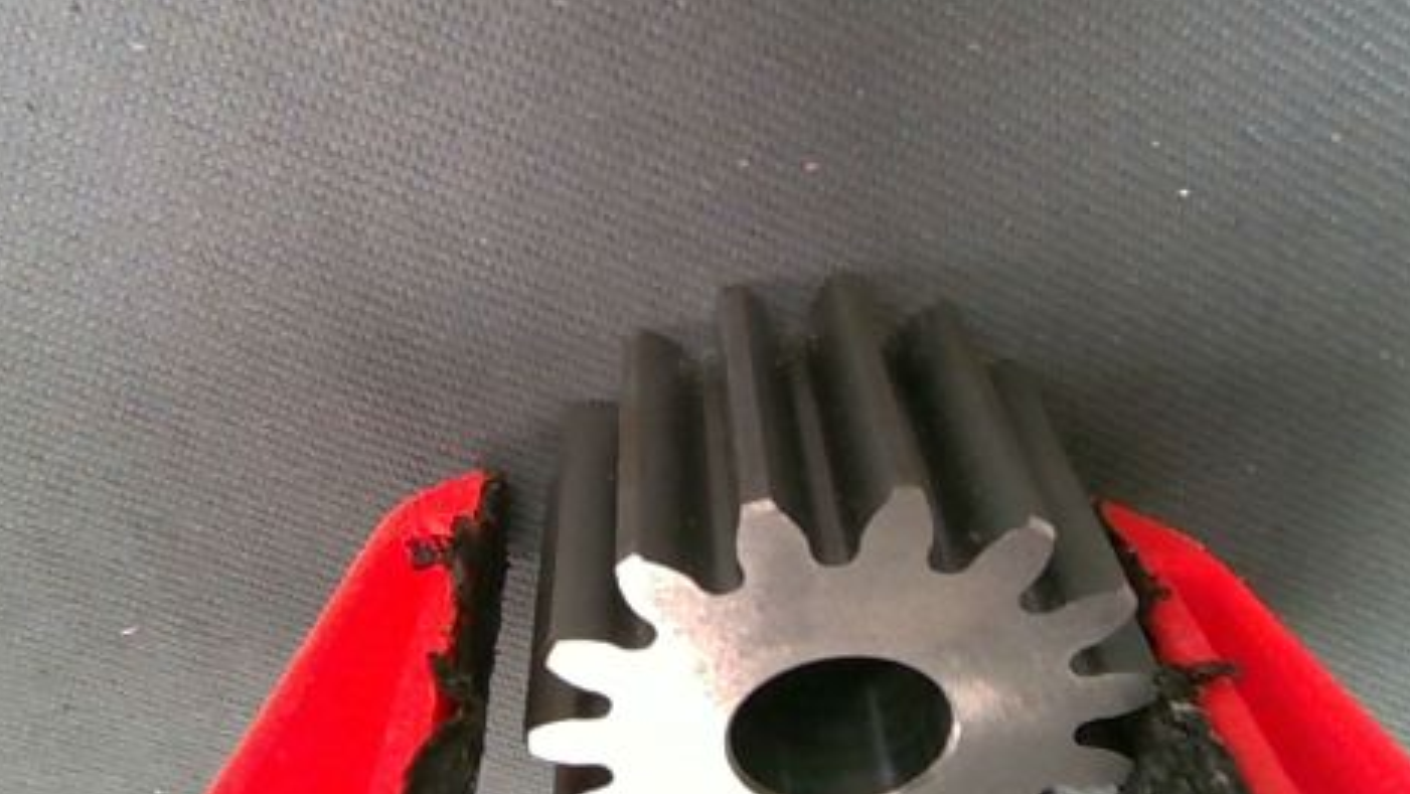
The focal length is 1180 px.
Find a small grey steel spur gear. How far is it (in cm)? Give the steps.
Position in the image: (831, 617)
Edges: (530, 744), (1076, 480)
Apparent size = sqrt((1076 - 530)^2 + (744 - 480)^2) = 606 px
True size ≈ 3.9 cm
Depth = focal length * true size / apparent size = 1180 * 3.9 / 606 = 7.6 cm
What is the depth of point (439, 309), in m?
0.09
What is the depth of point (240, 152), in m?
0.08
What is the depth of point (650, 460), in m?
0.07
